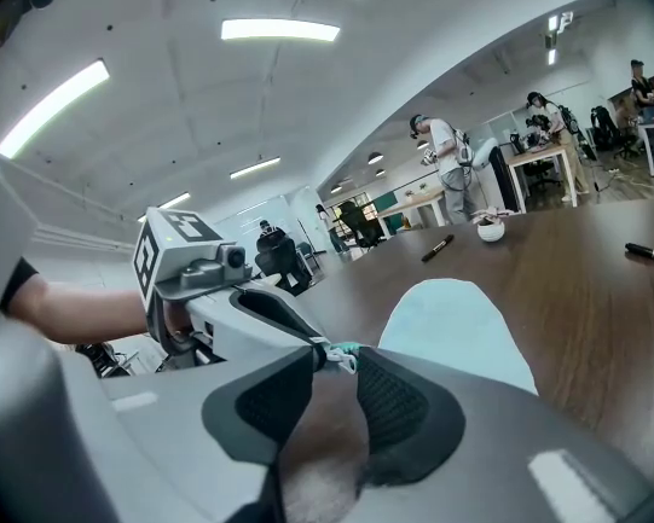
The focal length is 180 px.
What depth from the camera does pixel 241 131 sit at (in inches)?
126.05

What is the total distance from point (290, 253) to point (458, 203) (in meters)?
1.854

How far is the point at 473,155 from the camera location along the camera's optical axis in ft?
4.369

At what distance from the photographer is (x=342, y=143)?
3.455m

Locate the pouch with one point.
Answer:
(455, 326)

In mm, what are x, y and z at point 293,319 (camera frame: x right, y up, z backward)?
(-27, -46, -139)

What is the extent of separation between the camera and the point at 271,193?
4771mm

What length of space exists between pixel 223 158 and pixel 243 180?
0.816 m

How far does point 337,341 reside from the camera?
312 mm

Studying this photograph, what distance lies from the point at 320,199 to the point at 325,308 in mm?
5151

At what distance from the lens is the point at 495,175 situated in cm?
154.2

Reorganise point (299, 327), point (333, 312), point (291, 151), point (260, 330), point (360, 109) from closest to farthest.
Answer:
point (260, 330)
point (299, 327)
point (333, 312)
point (360, 109)
point (291, 151)

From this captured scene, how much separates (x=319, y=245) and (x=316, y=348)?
5.191 m

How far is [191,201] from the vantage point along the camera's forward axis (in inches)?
157.45

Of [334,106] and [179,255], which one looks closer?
[179,255]

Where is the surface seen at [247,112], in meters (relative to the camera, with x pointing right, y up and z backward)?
(-1.577, 2.854, -2.796)

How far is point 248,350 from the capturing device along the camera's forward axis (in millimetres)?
105

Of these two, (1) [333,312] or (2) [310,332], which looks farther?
(1) [333,312]
